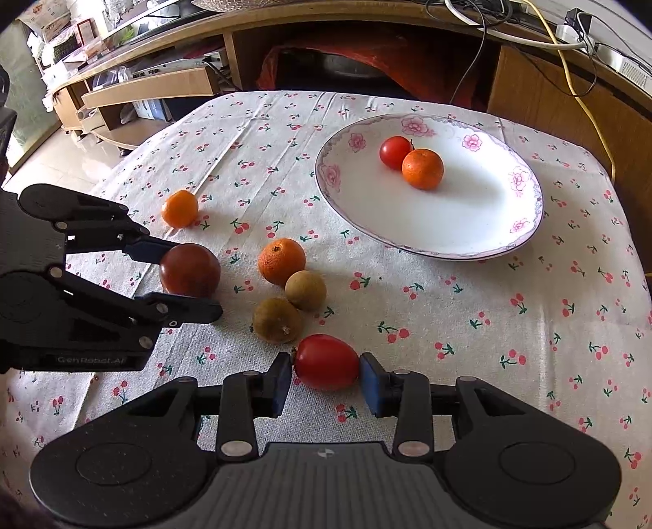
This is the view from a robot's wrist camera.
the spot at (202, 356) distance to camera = 17.9cm.
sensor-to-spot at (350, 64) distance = 39.4cm.
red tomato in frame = 1.
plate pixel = (526, 228)
